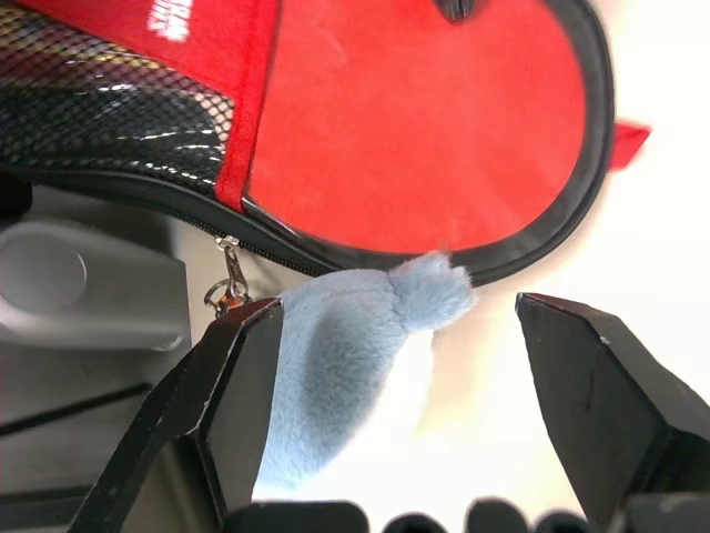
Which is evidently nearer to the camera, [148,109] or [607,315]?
[607,315]

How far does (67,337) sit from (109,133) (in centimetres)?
20.8

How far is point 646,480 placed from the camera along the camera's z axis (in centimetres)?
6.3

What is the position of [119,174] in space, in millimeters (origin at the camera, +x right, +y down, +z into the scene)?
(-91, -36, 170)

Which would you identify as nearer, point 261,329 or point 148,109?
point 261,329

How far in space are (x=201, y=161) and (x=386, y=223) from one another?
3.09 inches

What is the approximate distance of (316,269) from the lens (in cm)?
17.9

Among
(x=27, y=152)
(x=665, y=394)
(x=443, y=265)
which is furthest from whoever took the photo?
(x=27, y=152)

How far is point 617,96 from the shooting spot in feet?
0.763

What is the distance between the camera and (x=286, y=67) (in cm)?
18.2

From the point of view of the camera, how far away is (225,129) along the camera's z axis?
175mm

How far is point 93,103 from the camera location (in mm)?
171

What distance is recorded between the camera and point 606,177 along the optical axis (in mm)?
222

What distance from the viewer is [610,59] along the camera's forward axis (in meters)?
0.214

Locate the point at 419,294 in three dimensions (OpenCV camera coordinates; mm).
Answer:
(18, 7, 114)

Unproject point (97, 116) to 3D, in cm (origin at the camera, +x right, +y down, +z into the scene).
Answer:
(-10.1, -6.0, 17.1)

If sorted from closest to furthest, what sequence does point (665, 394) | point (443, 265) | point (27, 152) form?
point (665, 394), point (443, 265), point (27, 152)

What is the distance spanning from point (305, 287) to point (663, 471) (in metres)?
0.097

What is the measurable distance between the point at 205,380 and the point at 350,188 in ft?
0.416

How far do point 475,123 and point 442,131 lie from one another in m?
0.017

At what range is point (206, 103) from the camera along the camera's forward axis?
0.574 feet

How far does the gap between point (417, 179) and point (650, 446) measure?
0.469ft

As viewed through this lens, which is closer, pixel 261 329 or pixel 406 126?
pixel 261 329
